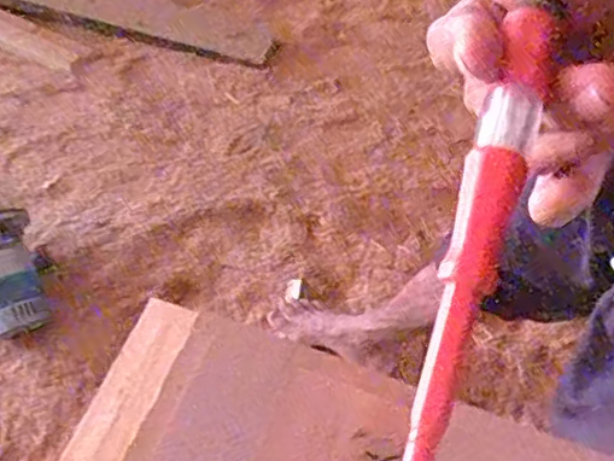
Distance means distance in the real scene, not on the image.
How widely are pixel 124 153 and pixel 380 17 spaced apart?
35.31 inches

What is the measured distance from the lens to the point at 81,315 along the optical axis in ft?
4.629

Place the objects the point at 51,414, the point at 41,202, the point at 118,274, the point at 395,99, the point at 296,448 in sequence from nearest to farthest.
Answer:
1. the point at 296,448
2. the point at 51,414
3. the point at 118,274
4. the point at 41,202
5. the point at 395,99

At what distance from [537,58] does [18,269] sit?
1.339m

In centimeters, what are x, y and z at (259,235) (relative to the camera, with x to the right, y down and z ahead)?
(-9.9, 1.1, 149.6)

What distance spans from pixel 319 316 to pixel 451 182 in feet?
1.649

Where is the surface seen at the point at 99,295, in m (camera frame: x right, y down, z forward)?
(-0.415, 0.128, 1.438)

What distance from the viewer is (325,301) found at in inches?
54.54

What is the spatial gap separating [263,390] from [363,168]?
122.8 centimetres

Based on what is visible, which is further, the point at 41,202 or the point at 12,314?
the point at 41,202

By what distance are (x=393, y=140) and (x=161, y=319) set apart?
4.289 ft

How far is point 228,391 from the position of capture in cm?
46.7

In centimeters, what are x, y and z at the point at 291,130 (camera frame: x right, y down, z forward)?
(-4.0, -25.4, 178.0)

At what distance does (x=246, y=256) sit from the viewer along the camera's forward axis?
1.463 meters

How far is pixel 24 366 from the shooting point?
137.1 cm

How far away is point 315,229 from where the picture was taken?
4.937 ft

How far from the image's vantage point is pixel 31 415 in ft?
4.319

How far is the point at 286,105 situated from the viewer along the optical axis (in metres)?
1.861

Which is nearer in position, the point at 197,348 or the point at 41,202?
the point at 197,348

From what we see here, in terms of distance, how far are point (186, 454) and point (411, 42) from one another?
1.778m

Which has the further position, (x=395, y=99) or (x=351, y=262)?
(x=395, y=99)

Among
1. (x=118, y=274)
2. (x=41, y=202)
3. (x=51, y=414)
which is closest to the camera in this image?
(x=51, y=414)

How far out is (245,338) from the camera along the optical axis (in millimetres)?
489
